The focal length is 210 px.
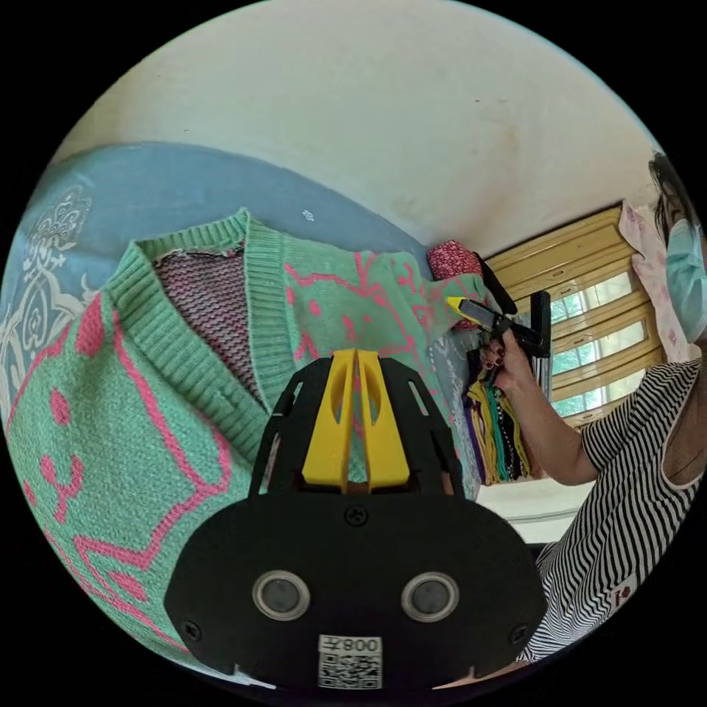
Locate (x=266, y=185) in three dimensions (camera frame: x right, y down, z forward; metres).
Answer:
(-0.135, -0.261, 0.230)

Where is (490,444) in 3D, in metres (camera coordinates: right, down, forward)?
(0.420, 0.267, 0.529)

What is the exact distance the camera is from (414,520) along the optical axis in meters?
0.045

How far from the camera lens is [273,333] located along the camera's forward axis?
184mm

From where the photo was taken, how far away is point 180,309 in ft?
0.420

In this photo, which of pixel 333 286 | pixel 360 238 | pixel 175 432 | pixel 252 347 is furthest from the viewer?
pixel 360 238

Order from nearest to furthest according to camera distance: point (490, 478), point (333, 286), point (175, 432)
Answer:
point (175, 432)
point (333, 286)
point (490, 478)

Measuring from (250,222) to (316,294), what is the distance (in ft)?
0.362

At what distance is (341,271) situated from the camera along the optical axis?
264 mm

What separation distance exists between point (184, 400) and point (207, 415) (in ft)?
0.067

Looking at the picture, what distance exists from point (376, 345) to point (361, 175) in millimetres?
405

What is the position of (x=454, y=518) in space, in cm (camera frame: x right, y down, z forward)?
(2.8, 4.5, 4.3)

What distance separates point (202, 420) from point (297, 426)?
0.094 metres

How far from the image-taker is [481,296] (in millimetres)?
610

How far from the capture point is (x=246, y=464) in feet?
0.415

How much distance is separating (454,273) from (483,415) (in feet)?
1.536

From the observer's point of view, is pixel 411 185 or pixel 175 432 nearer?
pixel 175 432

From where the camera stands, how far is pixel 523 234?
922 mm

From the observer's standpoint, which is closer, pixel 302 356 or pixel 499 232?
pixel 302 356

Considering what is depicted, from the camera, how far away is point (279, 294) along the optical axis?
19.9 centimetres

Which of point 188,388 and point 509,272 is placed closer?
point 188,388

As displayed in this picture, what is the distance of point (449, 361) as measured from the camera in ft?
1.840

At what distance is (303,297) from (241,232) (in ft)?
0.320
